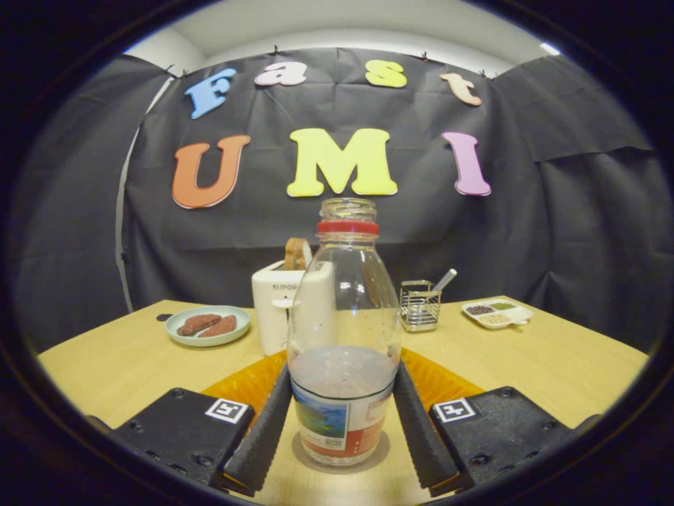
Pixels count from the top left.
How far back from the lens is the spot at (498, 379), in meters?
Somewhere near 0.198 meters.
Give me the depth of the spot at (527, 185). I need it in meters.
The depth is 0.678 meters.
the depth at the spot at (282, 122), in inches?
26.6 inches from the camera.
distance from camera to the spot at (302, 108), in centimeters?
68.0 centimeters.
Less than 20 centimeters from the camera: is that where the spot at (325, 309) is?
Yes
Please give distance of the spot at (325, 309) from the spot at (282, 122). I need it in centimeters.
Straight line: 82.4 centimeters.
